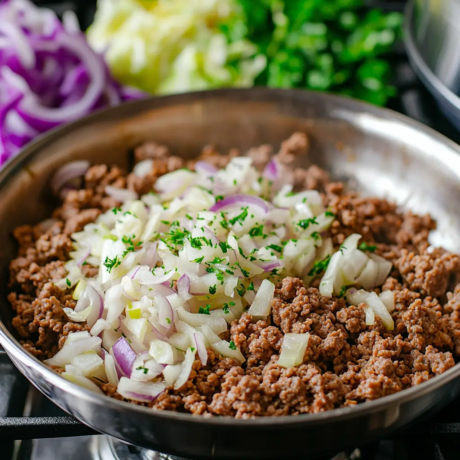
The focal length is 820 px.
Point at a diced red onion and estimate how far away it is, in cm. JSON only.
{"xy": [240, 203], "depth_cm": 46.6}
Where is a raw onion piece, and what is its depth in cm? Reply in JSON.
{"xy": [74, 350], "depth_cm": 39.5}
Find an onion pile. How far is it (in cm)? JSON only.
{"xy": [195, 272], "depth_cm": 41.4}
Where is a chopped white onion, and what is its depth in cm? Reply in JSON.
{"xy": [263, 300], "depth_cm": 41.4}
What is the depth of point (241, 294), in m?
0.418
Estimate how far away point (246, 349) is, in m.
0.400
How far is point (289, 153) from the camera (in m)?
0.526
